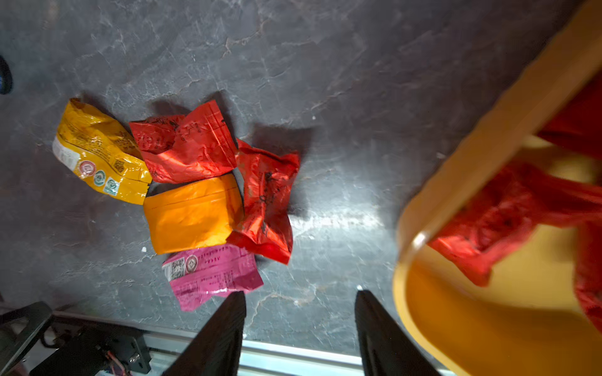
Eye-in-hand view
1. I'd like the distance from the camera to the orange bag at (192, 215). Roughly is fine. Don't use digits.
Nineteen centimetres
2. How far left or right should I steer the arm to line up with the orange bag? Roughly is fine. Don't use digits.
Left: ten centimetres
